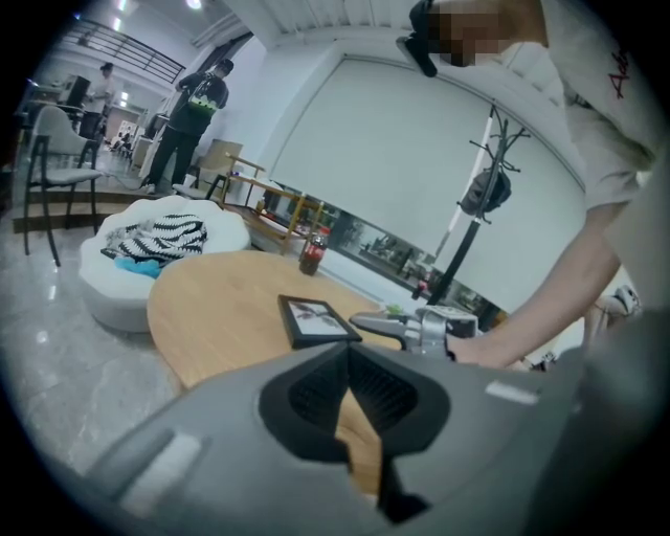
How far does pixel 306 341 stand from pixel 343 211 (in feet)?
4.145

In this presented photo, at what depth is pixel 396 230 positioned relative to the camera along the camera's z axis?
122.1cm

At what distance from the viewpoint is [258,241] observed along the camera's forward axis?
1.265m

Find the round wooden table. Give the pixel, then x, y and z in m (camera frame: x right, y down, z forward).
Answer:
(208, 305), at (-0.212, 0.065, 0.208)

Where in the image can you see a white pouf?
(124,297)

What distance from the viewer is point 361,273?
1.168 m

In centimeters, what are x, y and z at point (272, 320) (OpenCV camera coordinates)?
(-11.8, 9.8, 25.6)

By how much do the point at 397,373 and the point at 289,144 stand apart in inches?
73.46

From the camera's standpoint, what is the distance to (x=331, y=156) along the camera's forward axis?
4.121 ft

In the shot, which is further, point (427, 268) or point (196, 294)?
point (427, 268)

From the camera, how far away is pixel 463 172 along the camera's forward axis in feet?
3.303

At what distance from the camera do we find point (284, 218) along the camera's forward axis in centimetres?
158.0

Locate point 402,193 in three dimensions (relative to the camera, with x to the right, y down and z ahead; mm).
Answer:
(497, -576, 1165)

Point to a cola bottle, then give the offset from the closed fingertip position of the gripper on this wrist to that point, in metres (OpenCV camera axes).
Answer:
[311,251], offset (-0.098, -0.093, 0.374)

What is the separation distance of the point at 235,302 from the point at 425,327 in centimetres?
30.6

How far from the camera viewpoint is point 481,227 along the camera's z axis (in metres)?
1.037

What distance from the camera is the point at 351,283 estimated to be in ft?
3.827

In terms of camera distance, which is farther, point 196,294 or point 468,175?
point 468,175

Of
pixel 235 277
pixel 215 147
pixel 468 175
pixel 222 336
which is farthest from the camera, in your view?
pixel 215 147

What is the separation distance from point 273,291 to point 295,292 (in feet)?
0.192
